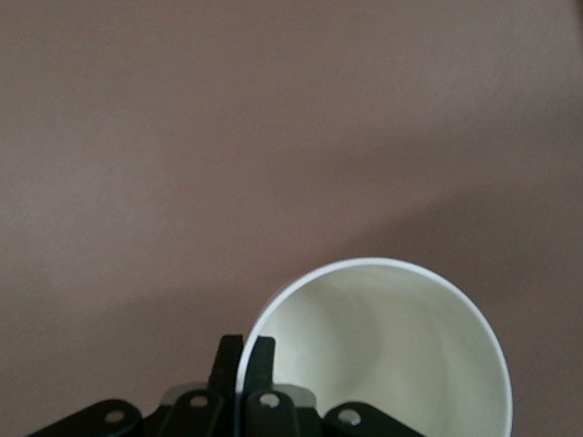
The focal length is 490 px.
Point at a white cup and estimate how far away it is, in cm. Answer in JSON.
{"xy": [378, 331], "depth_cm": 21.4}
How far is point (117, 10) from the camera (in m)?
0.31
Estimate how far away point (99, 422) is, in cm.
11.0
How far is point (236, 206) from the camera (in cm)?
31.5
